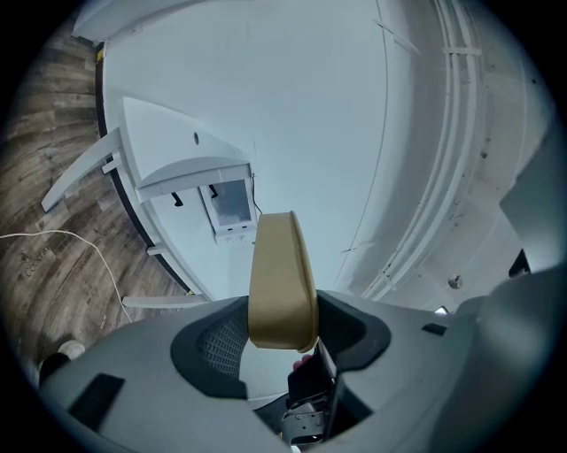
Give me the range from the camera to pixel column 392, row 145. Maybe 107.3 centimeters.
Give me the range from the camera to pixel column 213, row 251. Maybe 72.6 centimeters.
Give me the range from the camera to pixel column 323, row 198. Maybe 123.2 centimeters.
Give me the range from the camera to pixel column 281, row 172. Maybe 98.4 centimeters.
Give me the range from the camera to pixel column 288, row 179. Maybe 103.3 centimeters.
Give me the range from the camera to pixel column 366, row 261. Maybe 230.1 centimeters.
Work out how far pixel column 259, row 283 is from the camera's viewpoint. It's about 10.8 centimeters away.
